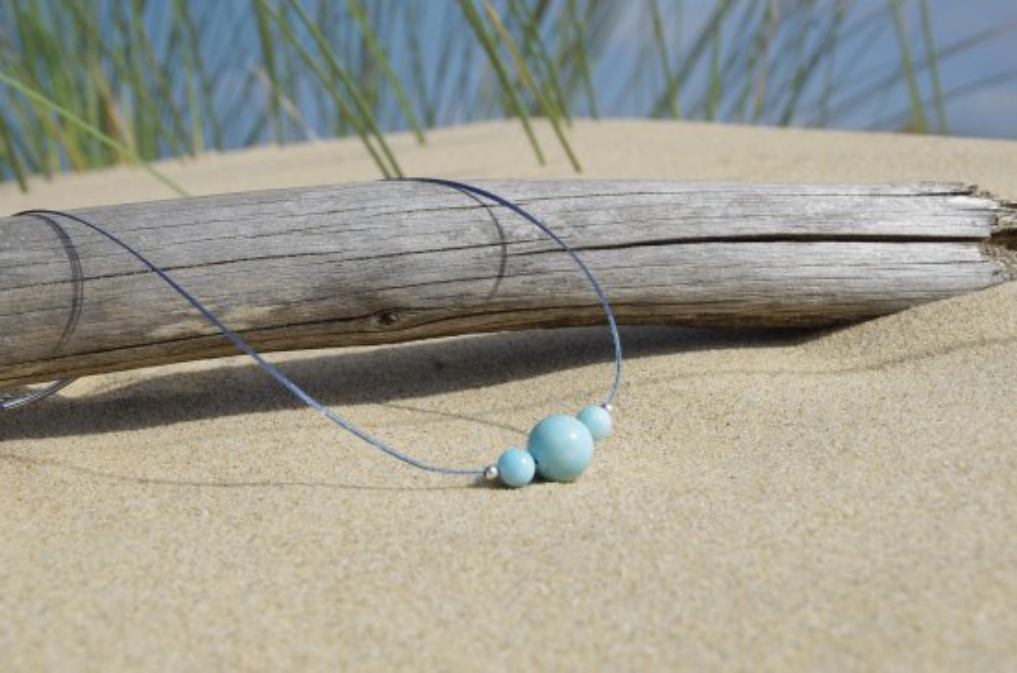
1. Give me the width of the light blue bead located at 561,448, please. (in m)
0.014
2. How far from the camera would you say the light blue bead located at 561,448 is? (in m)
0.307
